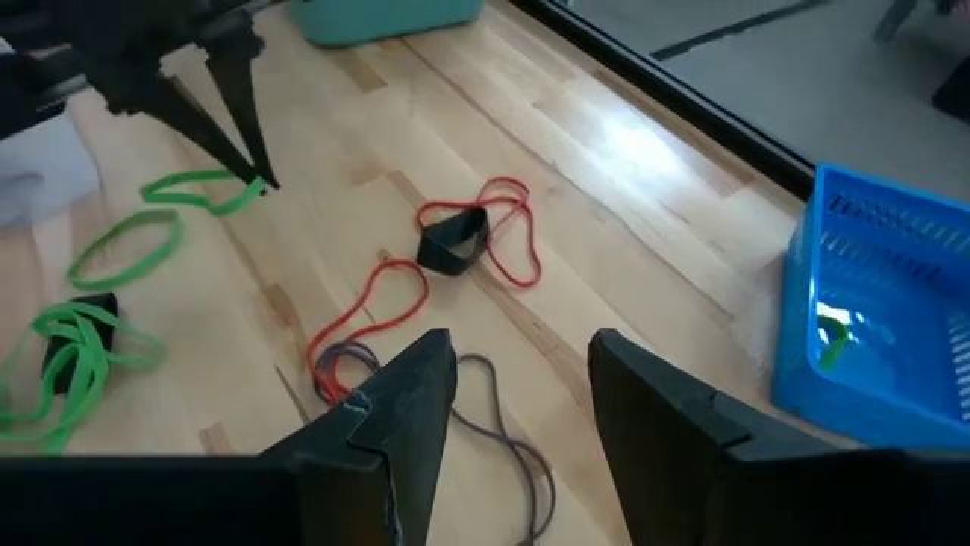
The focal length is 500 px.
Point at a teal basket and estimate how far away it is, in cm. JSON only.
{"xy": [338, 21], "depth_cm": 42.6}
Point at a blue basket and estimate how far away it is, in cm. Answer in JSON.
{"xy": [876, 263], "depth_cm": 31.0}
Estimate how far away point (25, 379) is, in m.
0.246
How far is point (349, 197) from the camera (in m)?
0.334
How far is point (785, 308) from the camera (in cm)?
28.3
